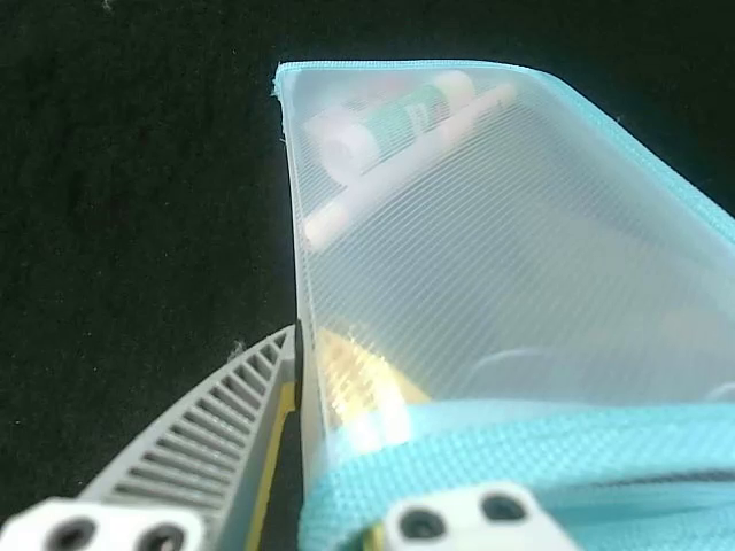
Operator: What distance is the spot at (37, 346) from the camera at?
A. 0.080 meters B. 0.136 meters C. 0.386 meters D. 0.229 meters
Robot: D. 0.229 meters
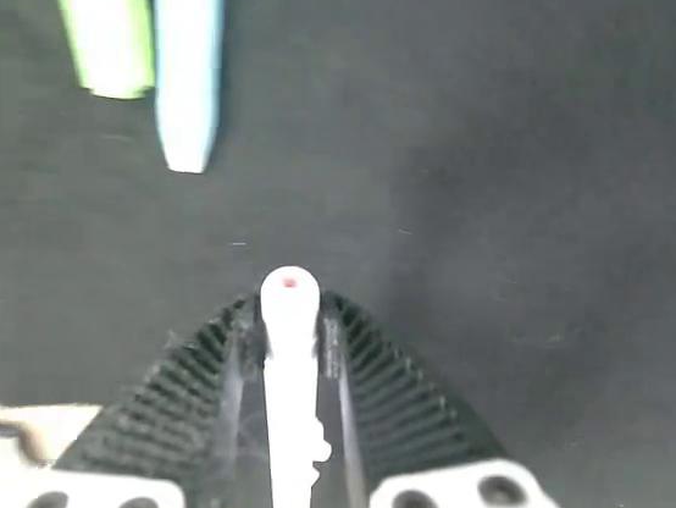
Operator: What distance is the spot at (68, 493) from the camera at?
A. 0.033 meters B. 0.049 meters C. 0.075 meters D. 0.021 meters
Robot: C. 0.075 meters
